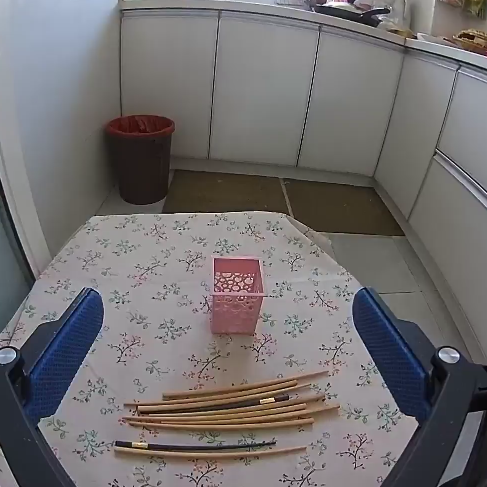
the small square pink plastic basket aperture needed (mm): 69
real distance the wooden chopstick near 297,421 to the floral cloth near 148,266 (mm): 378
the pale bamboo chopstick near 297,376 ↔ the small square pink plastic basket near 239,293 distance (mm): 157
the wooden chopstick near 297,421 vs the floral cloth nearer: wooden chopstick
